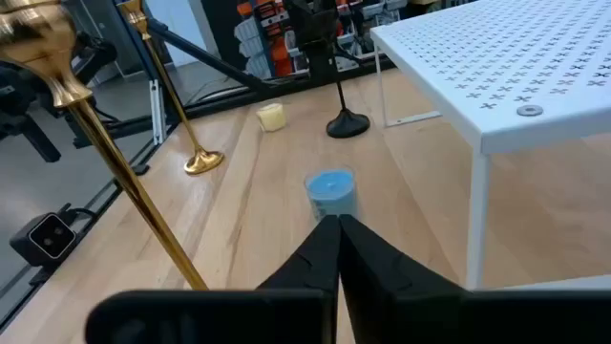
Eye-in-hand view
If the image were flipped horizontally, which would be further left, the brass candlestick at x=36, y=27 or the blue candle? -> The blue candle.
If a box is put right beside the brass candlestick on its left-hand side in the picture, is it horizontally closer to the blue candle than the brass candlestick is? -> No.
If pixels are streamed from the bottom row upward, does the brass candlestick arrive before the blue candle? -> No.
Suppose the brass candlestick and the blue candle were shifted, keeping their distances from the camera, so it looked straight through both. Which would be in front, the brass candlestick or the blue candle? -> The brass candlestick.
